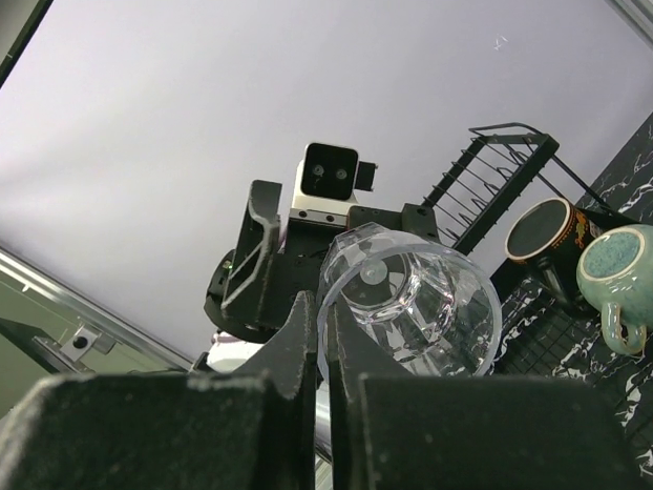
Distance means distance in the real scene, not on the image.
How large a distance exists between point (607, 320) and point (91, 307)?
820 mm

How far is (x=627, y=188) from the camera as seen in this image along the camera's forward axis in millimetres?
646

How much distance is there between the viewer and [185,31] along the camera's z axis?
694 millimetres

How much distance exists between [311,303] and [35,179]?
0.803 m

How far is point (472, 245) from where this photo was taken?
0.451m

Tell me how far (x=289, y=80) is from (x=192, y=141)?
0.203 m

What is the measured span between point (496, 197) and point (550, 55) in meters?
0.463

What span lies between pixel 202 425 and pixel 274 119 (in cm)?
74.3

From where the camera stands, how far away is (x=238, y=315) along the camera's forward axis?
224mm

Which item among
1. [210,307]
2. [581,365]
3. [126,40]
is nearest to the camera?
[210,307]

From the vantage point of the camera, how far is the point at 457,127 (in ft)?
2.481

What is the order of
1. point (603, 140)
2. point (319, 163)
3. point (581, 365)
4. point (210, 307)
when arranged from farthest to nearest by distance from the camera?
point (603, 140), point (581, 365), point (210, 307), point (319, 163)

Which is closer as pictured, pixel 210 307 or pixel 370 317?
pixel 370 317

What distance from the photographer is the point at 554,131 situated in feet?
2.521

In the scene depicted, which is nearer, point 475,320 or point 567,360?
point 475,320

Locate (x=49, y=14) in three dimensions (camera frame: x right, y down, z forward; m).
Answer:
(-0.455, -0.379, 0.676)

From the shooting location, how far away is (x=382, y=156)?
760 millimetres

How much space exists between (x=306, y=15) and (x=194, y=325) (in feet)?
1.988

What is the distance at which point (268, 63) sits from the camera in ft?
2.341

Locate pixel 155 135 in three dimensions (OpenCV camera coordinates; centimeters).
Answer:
(-30.3, -19.5, 72.9)

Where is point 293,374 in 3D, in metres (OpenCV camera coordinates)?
(-0.006, 0.025, 0.079)

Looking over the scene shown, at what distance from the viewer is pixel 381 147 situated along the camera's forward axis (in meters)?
0.757
